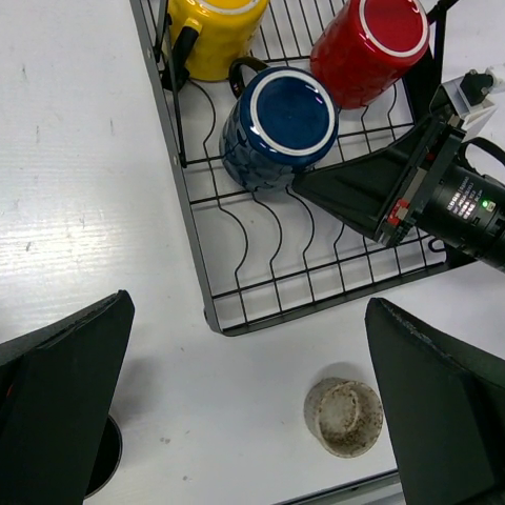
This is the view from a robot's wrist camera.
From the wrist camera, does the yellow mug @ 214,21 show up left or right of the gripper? left
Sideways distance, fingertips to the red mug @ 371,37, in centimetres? 9.5 cm right
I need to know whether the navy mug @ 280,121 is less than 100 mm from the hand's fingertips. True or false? false
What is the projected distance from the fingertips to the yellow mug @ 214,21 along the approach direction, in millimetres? roughly 256 mm
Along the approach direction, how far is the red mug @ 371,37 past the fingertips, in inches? roughly 11.4 in
